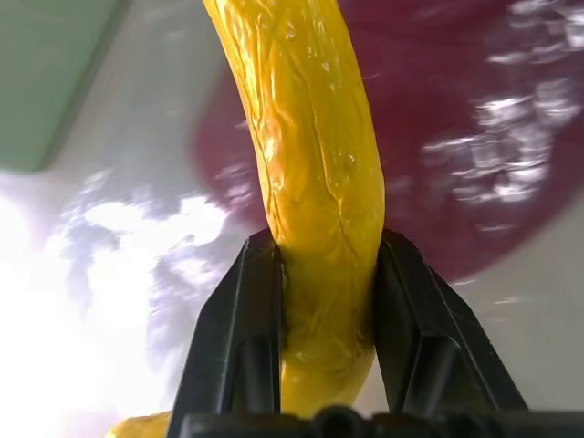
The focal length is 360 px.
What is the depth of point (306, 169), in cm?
6.8
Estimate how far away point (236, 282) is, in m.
0.07
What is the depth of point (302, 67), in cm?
6.5
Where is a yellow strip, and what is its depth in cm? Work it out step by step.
Location: (320, 182)
Edges: (263, 207), (383, 183)
Size in pixels = sqrt((383 - 263)^2 + (207 - 183)^2) = 122 px
Actual size ≈ 2.5 cm
Depth = focal length * actual size / size in pixels = 360 * 2.5 / 122 = 7.4 cm
